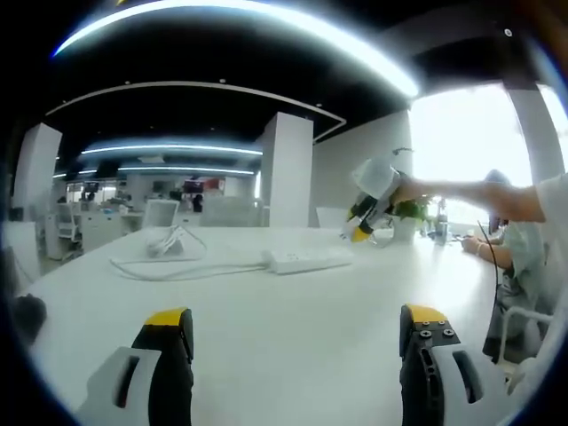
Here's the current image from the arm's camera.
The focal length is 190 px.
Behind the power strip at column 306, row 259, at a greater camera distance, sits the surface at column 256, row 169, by 4397 mm.
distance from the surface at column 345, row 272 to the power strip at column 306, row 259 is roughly 86 mm
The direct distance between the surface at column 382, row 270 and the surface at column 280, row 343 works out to 313 mm.
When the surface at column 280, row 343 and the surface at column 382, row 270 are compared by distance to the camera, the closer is the surface at column 280, row 343.
